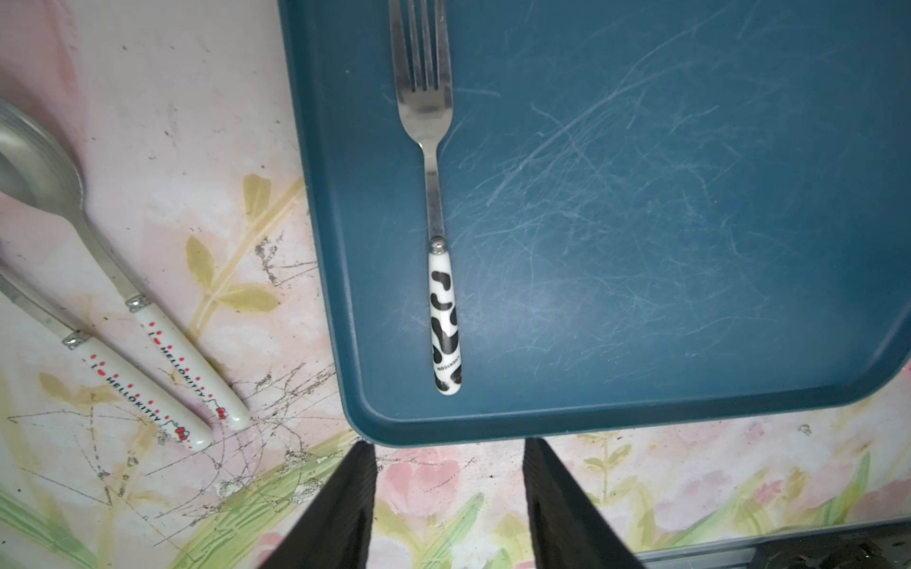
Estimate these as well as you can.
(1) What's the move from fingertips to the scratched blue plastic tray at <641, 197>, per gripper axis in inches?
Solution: 3.8 in to the right, 1.9 in up, 3.9 in forward
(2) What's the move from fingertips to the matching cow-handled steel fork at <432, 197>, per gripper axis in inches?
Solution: 0.3 in to the left, 2.1 in up, 3.3 in forward
